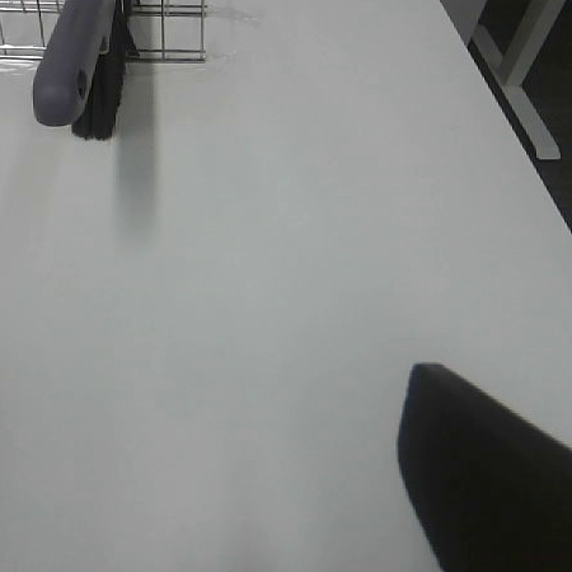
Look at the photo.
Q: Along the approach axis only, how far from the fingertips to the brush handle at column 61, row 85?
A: 256 mm
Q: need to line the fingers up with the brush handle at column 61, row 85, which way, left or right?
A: Left
